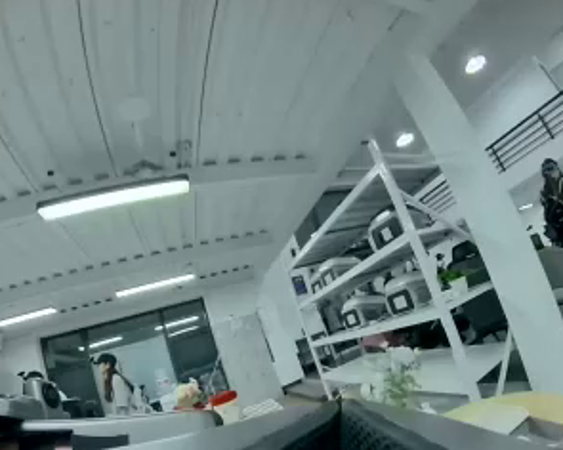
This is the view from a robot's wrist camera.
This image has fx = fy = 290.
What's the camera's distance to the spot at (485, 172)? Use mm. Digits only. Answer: 1406
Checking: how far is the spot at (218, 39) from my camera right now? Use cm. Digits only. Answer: 167.7
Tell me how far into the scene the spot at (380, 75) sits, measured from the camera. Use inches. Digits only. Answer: 79.7
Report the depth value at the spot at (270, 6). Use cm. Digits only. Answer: 155.2
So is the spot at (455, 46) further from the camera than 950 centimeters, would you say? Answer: no
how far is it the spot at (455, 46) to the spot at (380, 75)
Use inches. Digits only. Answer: 168.4
